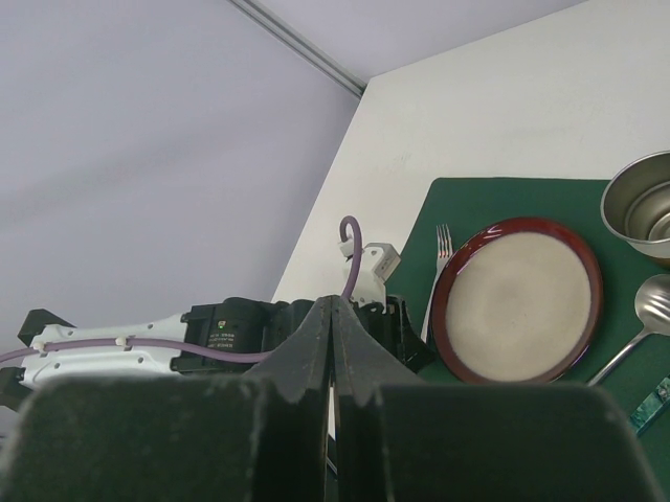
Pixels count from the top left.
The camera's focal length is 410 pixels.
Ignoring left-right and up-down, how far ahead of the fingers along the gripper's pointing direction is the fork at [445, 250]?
About 29 cm along the axis.
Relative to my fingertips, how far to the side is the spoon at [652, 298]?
Should be 26 cm to the right.
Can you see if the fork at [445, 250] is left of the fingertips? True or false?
False.
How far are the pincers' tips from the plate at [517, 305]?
About 36 cm.
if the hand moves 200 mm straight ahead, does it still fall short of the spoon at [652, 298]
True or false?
False.
